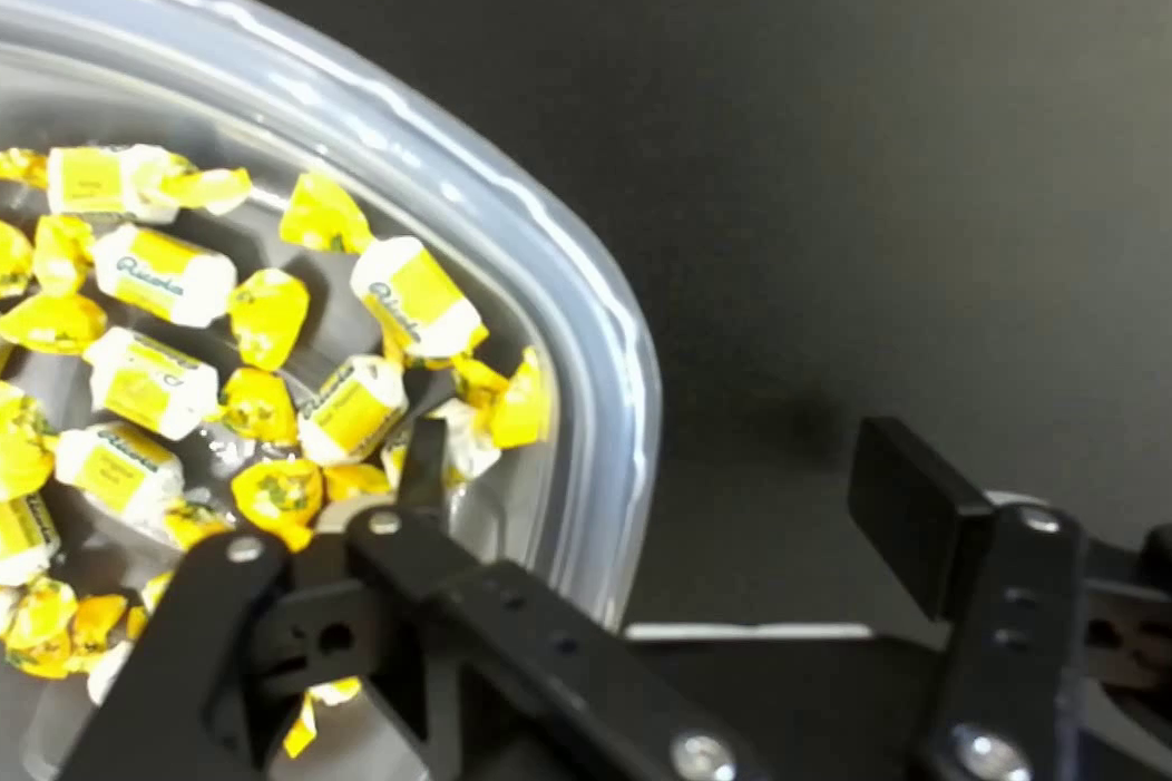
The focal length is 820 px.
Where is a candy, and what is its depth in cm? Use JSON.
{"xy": [150, 383], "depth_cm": 16.5}
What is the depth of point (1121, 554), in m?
0.119
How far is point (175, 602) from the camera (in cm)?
9.9
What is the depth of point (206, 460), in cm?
17.8
